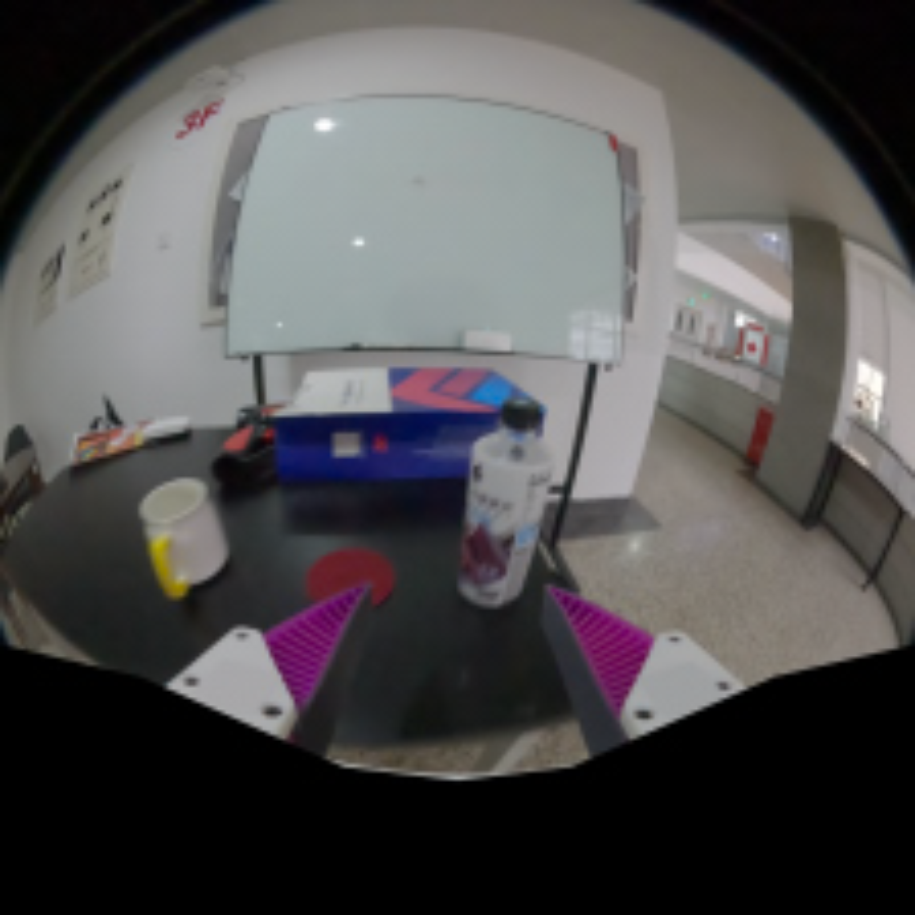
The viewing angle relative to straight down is 64°.
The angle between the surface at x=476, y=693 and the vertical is 90°.
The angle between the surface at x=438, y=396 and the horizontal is 5°.
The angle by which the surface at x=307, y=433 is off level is 82°.
